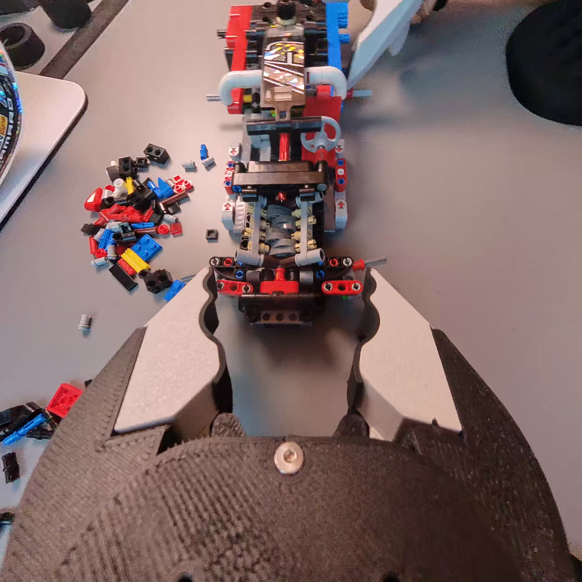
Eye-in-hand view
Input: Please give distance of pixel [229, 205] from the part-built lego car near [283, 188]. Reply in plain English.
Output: The distance is about 47 mm.
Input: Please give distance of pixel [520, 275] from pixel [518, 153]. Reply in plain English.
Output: The distance is about 104 mm.
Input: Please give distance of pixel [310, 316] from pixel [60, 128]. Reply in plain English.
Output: The distance is about 282 mm.
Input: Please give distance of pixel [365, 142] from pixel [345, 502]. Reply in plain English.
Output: The distance is about 233 mm.
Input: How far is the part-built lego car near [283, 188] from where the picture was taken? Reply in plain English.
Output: 134 mm.
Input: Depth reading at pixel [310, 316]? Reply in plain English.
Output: 138 mm or so.
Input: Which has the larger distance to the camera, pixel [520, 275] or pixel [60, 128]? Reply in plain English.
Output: pixel [60, 128]
